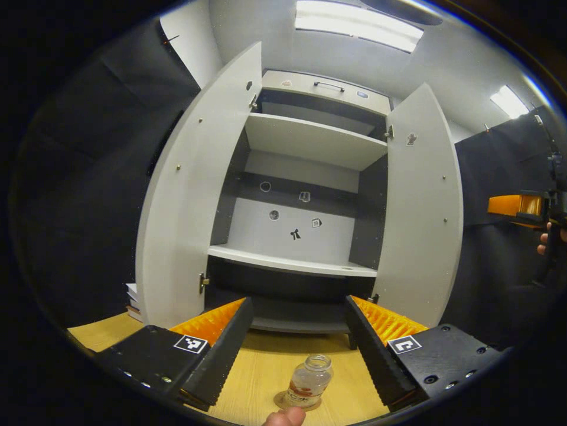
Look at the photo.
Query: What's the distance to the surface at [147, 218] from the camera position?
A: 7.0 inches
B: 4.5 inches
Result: A
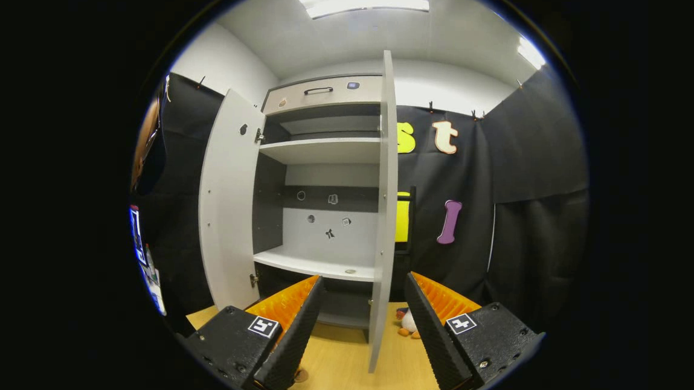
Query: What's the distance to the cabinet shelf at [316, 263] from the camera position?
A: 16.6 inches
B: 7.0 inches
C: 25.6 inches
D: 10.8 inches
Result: C
